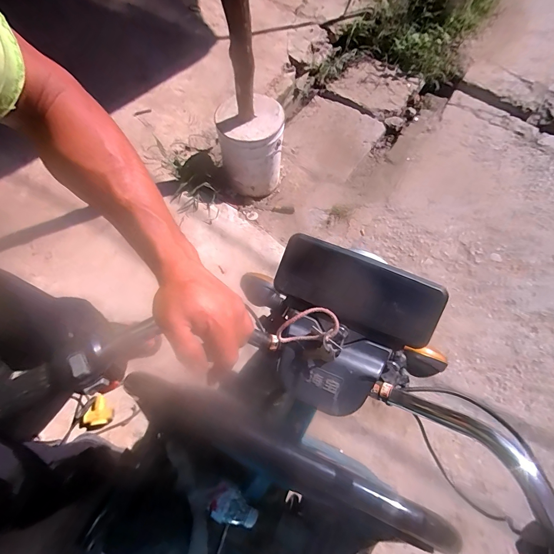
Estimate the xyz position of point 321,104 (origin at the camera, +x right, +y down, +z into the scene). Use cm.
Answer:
(30.1, -115.6, 227.0)

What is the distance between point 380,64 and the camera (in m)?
2.399

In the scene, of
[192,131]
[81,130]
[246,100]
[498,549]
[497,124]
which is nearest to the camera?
[81,130]

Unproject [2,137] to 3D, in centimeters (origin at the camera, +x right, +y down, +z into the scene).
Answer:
(-118.0, -60.1, 145.8)

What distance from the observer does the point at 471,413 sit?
4.251 ft

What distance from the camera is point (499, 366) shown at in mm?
1437

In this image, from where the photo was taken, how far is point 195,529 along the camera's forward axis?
813 mm

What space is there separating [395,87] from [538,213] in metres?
1.269

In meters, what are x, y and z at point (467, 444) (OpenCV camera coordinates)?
(0.725, 0.638, 1.293)

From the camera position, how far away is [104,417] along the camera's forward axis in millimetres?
1107

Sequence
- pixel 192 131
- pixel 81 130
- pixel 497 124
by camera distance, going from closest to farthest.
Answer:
pixel 81 130 < pixel 192 131 < pixel 497 124

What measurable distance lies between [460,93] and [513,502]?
7.880 ft

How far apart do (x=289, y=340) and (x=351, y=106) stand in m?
2.156

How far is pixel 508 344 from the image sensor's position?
1494mm

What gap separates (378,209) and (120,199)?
1.619m

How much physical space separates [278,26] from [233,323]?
2562 mm

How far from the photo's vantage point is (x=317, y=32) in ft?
7.383

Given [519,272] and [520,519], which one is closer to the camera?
[520,519]

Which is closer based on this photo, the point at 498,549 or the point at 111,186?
the point at 111,186

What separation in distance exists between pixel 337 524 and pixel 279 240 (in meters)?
1.123

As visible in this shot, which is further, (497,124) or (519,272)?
(497,124)

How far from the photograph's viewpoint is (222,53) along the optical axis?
2.134 meters

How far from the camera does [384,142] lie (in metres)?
2.098
